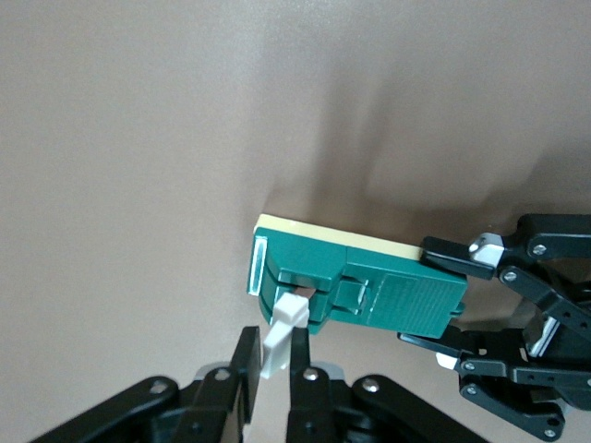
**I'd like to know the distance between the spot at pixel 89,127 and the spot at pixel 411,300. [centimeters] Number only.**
20.5

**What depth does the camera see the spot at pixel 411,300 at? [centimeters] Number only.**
19.3

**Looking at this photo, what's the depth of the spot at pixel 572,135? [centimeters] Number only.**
17.7

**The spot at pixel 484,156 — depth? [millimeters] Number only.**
185

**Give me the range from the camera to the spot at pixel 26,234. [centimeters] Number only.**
23.7

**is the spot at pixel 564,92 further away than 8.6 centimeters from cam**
yes

